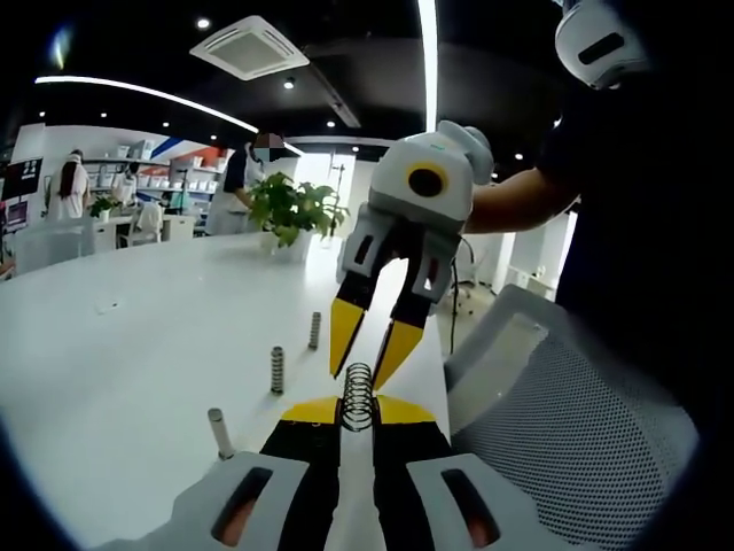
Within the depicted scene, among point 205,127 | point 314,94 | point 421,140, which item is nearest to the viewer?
point 421,140

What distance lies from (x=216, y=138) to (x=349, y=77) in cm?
326.3

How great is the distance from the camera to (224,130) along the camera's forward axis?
12.527 feet

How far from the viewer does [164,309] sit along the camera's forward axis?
1.120 ft

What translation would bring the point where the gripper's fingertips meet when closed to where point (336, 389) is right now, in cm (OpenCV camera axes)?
(-3.2, 6.7, 15.4)

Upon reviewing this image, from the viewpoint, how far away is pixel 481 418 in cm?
23.4

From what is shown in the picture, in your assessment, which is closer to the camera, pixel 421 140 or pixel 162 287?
pixel 421 140

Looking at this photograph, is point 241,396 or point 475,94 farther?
point 475,94

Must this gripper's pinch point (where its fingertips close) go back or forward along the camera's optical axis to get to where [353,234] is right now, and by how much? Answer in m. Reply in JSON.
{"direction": "forward", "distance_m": 0.065}

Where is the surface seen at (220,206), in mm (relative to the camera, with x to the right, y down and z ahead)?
(-879, -495, 1283)

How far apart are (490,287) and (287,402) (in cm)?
512.3

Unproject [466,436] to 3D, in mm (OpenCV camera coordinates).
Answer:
(125, 180, 227)

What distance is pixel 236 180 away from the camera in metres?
1.251

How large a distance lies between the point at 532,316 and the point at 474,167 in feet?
0.743

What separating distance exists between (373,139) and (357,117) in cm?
69.8

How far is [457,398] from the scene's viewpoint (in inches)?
12.28

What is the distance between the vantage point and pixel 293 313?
0.451 meters

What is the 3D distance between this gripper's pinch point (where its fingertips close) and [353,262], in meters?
0.093

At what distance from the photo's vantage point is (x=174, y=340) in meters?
0.271

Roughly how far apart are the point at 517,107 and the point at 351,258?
12.285 feet

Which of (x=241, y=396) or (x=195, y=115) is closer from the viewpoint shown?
(x=241, y=396)

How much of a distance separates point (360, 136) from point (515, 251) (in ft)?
12.814

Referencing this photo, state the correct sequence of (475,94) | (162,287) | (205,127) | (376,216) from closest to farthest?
(376,216)
(162,287)
(475,94)
(205,127)

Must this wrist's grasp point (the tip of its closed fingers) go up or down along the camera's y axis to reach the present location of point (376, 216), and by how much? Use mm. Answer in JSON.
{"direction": "up", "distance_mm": 113}

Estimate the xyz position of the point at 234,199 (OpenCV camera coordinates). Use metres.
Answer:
(-0.779, -0.528, 1.284)

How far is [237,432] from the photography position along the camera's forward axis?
0.173 meters

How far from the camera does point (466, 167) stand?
136 mm
